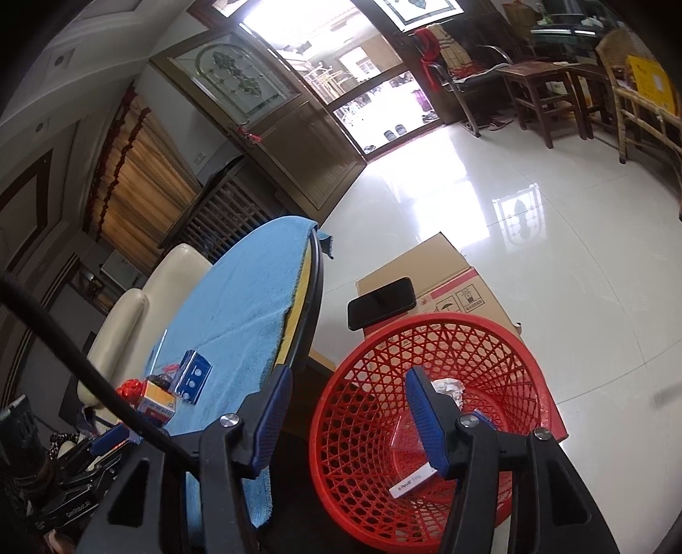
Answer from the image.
which one is more distant the spot at pixel x=389, y=484 or the cardboard box seen at x=451, y=272
[a] the cardboard box seen at x=451, y=272 [b] the spot at pixel x=389, y=484
[a] the cardboard box seen at x=451, y=272
How far from the camera would you say the blue blister pack seen at x=193, y=376 is?
[a] 18.8 cm [b] 38.1 cm
[b] 38.1 cm
I'd like to know the distance between the red wrapper seen at x=129, y=388 and the small box seen at x=158, y=403.
[a] 13.6 cm [b] 6.7 cm [c] 3.3 cm
[b] 6.7 cm
distance camera the red wrapper seen at x=129, y=388
[a] 24.2 cm [b] 16.7 cm [c] 35.0 cm
[c] 35.0 cm
How far is the black phone seen at x=381, y=301 to the blue blister pack seen at x=193, y=376?
[a] 26.2 cm [b] 37.6 cm [c] 54.1 cm
[b] 37.6 cm
Tell me the distance between the camera and the red basket seen at x=371, y=460.
[a] 56.7 cm [b] 28.8 cm
[b] 28.8 cm
How far is the cardboard box seen at x=451, y=272 from the table seen at x=239, y=293?
[a] 93.2 cm [b] 204.1 cm [c] 446.9 cm [d] 42.6 cm
[d] 42.6 cm
What depth would a depth sensor at the camera report for the flat white packet seen at x=411, y=484?
[a] 13.4 cm [b] 23.8 cm [c] 74.5 cm [d] 42.1 cm
[b] 23.8 cm
